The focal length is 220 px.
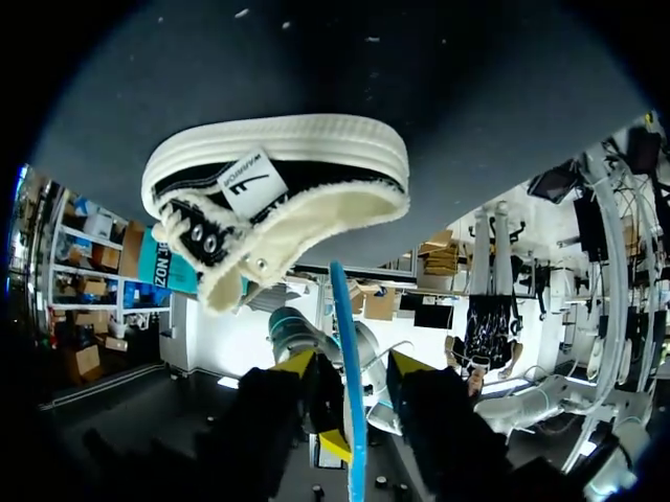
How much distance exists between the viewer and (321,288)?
1.517 m

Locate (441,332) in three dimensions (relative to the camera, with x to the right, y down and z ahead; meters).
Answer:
(1.459, 1.021, 3.170)

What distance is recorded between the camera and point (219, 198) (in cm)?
12.2

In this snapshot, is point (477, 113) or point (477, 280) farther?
point (477, 280)

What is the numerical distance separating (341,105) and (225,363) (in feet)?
13.467

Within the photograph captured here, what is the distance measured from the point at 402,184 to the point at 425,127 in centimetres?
4.2

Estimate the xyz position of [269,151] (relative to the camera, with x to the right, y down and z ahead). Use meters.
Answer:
(-0.048, -0.070, 0.112)

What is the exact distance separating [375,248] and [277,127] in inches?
14.46

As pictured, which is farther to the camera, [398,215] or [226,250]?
[398,215]

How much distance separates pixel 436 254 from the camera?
282.4 centimetres

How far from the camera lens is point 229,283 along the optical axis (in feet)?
0.518

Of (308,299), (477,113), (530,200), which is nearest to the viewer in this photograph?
(477,113)

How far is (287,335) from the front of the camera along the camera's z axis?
0.357 meters

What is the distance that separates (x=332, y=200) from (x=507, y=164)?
145 millimetres

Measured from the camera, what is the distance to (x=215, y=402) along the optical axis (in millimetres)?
2880

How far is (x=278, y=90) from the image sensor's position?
0.089 meters

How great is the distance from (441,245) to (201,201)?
80.34 inches

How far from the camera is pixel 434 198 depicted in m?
0.206

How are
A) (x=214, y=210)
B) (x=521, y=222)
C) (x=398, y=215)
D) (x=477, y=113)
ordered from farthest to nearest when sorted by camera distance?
(x=521, y=222) > (x=398, y=215) > (x=214, y=210) > (x=477, y=113)

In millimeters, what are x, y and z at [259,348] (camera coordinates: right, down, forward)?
(-1441, 1300, 3148)

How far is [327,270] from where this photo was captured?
1.485 meters

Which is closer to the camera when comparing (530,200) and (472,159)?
(472,159)

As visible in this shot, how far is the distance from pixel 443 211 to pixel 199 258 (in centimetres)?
24.5
